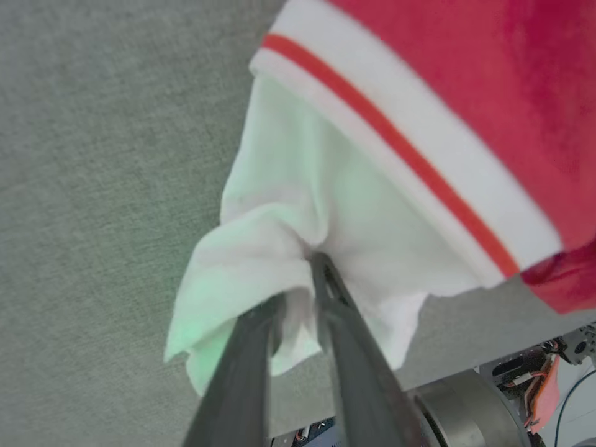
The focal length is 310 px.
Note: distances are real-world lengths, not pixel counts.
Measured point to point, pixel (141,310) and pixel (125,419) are 6.9 centimetres apart.
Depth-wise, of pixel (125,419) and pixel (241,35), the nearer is pixel (241,35).
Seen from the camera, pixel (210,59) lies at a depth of 8.2 centimetres.
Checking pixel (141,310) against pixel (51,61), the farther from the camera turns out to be pixel (141,310).
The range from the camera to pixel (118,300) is 11.0 centimetres.
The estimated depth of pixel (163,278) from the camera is 10.7 centimetres.
